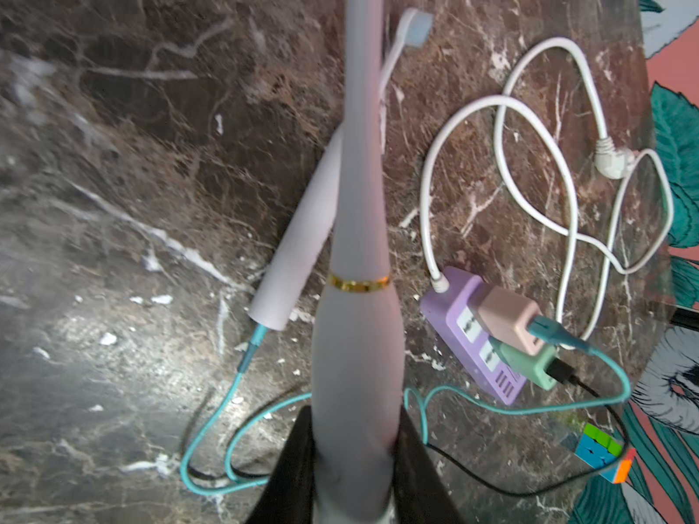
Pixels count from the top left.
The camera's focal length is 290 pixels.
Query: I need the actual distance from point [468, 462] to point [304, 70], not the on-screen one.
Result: 40.6 centimetres.
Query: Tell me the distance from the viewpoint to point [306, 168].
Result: 18.6 centimetres.
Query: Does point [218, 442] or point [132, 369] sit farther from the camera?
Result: Point [218, 442].
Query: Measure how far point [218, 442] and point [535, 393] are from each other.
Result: 39.5 centimetres.
